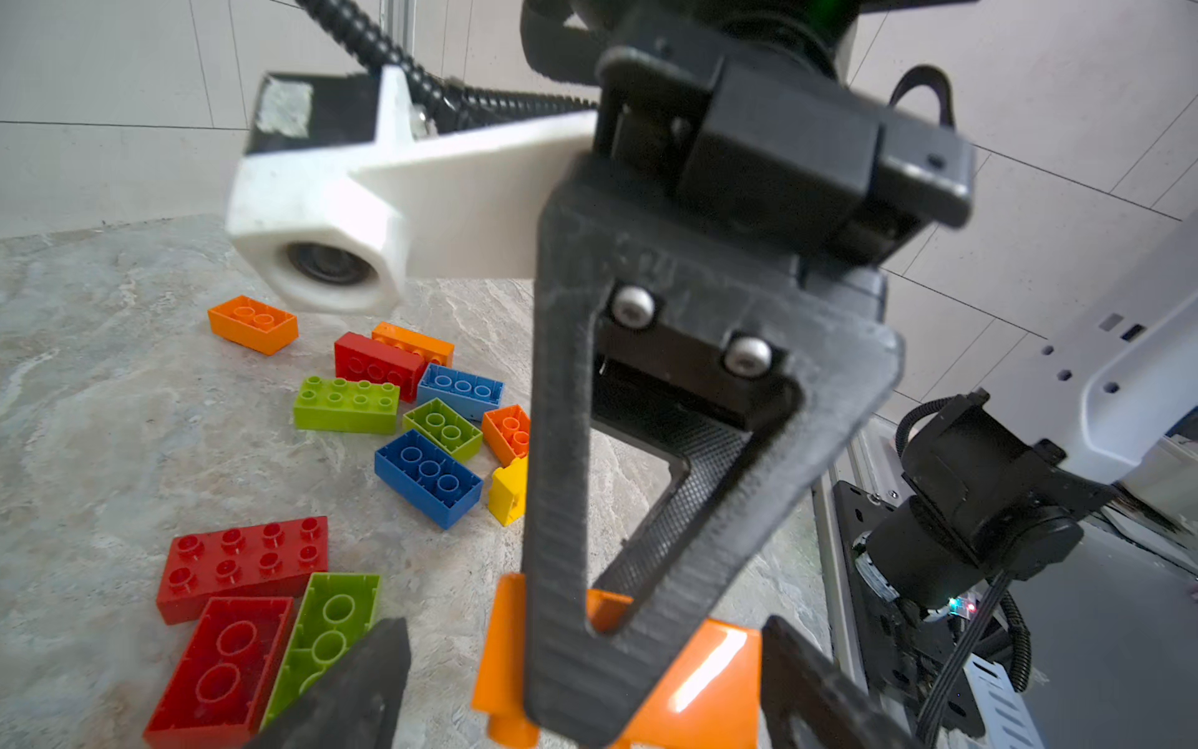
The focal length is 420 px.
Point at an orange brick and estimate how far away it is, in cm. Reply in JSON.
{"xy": [247, 321], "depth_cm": 31.8}
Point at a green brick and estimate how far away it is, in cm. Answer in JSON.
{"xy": [334, 404], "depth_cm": 28.4}
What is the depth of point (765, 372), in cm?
6.9
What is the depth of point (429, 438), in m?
0.287
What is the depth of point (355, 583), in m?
0.206
